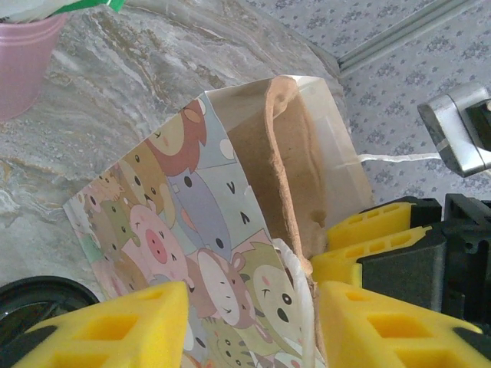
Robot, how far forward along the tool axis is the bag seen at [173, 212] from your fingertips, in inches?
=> Approx. 3.6in
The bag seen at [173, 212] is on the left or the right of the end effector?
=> Left
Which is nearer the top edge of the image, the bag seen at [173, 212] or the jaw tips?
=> The bag seen at [173, 212]
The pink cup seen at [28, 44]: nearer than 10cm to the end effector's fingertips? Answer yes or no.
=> No
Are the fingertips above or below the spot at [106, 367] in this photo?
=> Above
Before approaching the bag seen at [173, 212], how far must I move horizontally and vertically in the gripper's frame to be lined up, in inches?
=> Left by 2.0in, down by 1.0in
